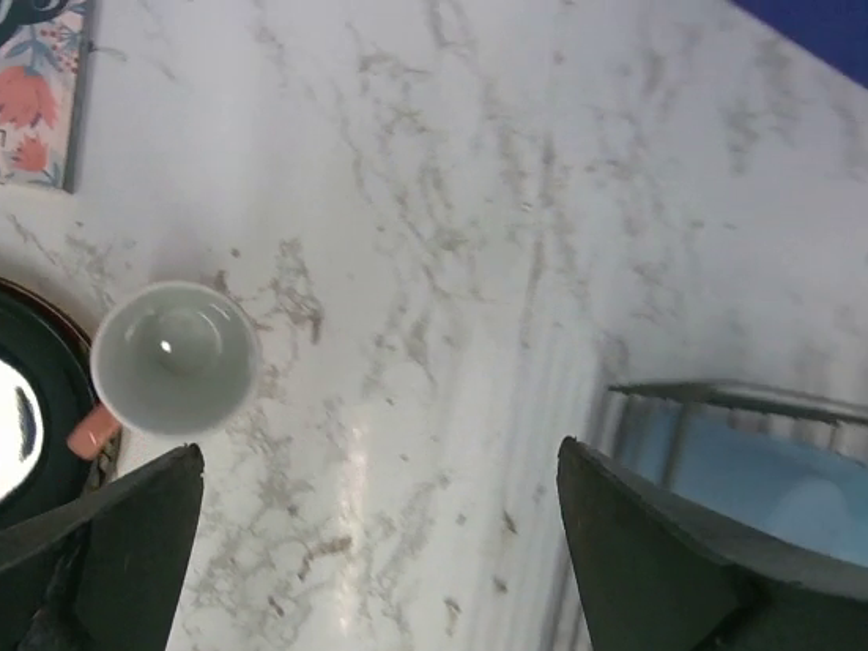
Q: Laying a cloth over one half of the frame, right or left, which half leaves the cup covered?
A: Left
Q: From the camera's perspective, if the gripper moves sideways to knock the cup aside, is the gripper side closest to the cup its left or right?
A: Left
